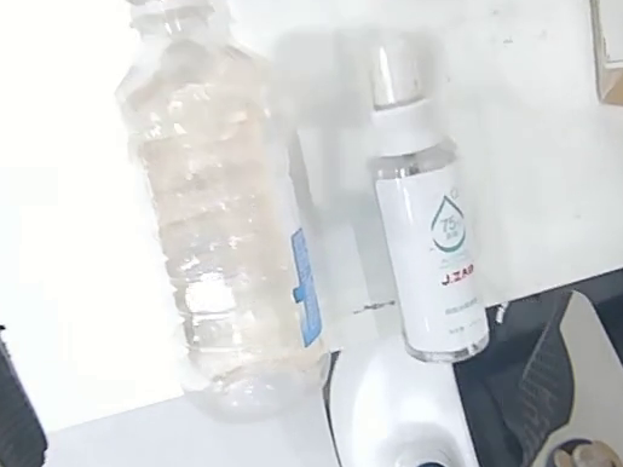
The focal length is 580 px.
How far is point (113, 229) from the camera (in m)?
0.27
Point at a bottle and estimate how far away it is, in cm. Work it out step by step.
Pixel: (207, 137)
Edge pixels: (151, 198), (289, 166)
Size in the image = √((289 - 151)² + (198 - 166)²) = 142 px
Actual size ≈ 5.6 cm
Distance from the camera = focal length · actual size / size in the image = 580 · 5.6 / 142 = 22.9 cm
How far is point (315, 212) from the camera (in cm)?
27.6
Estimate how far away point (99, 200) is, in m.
0.27
